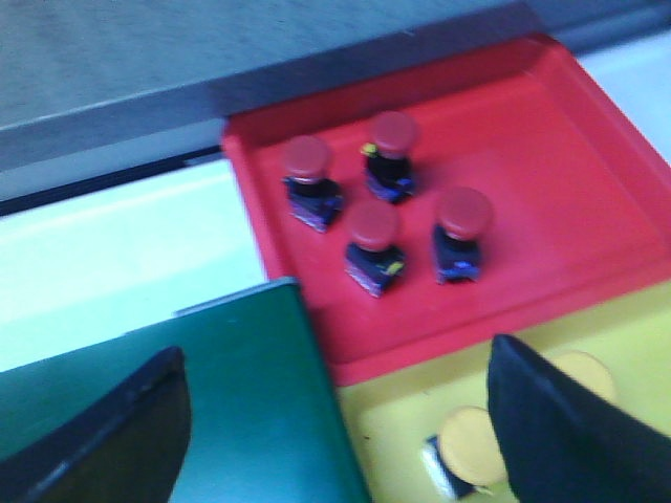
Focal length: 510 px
Compared with the yellow tray at [392, 411], is the red tray at [520, 128] on the right or the left in the picture?
=> right
Is the 2 cm finger gap wide enough to fit the red button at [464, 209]?
=> nope
For the red tray at [520, 128] to reach the location of the red button at [464, 209], what distances along the camera's left/right, up/down and forward/back are needed? (Unit: cm)
=> 8.4 cm left, 8.1 cm down, 13.3 cm back
Which way does the red tray at [520, 128] have to go in the picture to reach the yellow tray at [392, 411]? Up or down?
=> down
